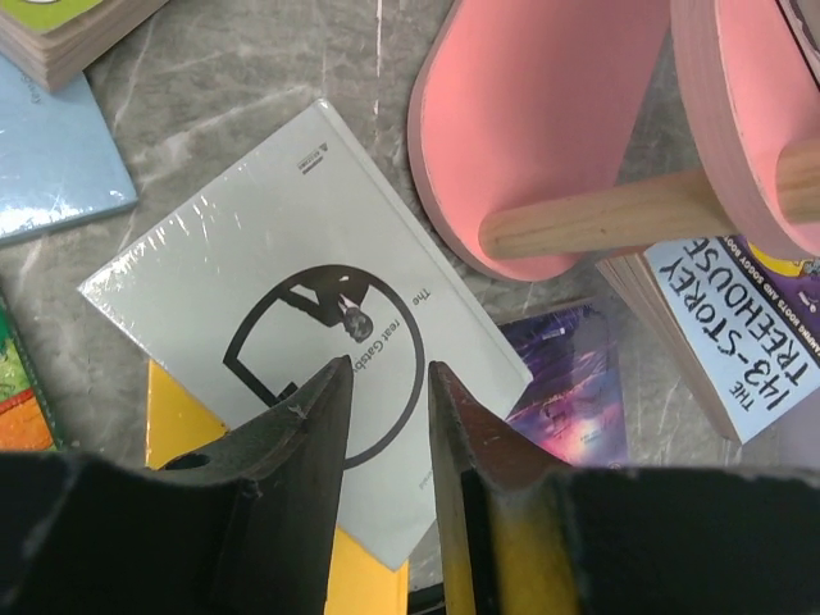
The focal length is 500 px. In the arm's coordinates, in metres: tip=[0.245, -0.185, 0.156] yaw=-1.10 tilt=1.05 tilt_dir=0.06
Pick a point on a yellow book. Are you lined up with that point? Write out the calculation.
Yellow book: at (363, 588)
Where the gripper would land, going straight down: (264, 352)
Offset right in the picture ≈ 0.069 m
Offset up in the picture ≈ -0.140 m
Picture right, in the arm's axes = (cos(yaw), sin(yaw)) = (cos(-1.10), sin(-1.10)) = (0.454, -0.891)
Picture up, in the arm's axes = (-sin(yaw), cos(yaw)) = (0.891, 0.454)
Move = offset right × picture right + offset up × picture up = 0.069 × (0.454, -0.891) + (-0.140) × (0.891, 0.454) = (-0.093, -0.125) m
New position = tip + move = (0.245, -0.185) + (-0.093, -0.125) = (0.152, -0.310) m
Distance to move = √((-0.093)² + (-0.125)²) = 0.156 m
Lined up (within 0.02 m)? 0.156 ≥ 0.02, so no
